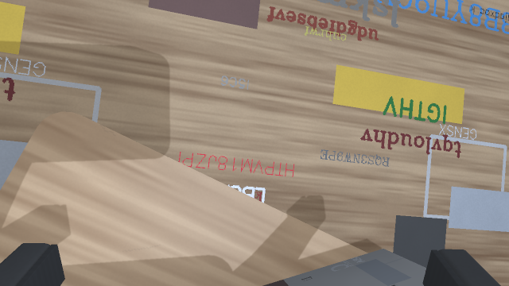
- Sideways distance, fingertips to point (232, 280) in centimeters?
= 0.7 left
- Quick one: depth of point (485, 17) in centimeters? Number only.
= 18.6
- Where does point (485, 17) lie vertically with respect to the gripper's line of approach, according to the wrist camera in centimeters?
= 6.3 up
- how much up/down does the arm need to go, in the tool frame, to face point (93, 16) straight on
[centimeters]
= 6.4 up
- How far do I need to slide sideways to line up with point (93, 16) in centimeters?
= 6.2 left
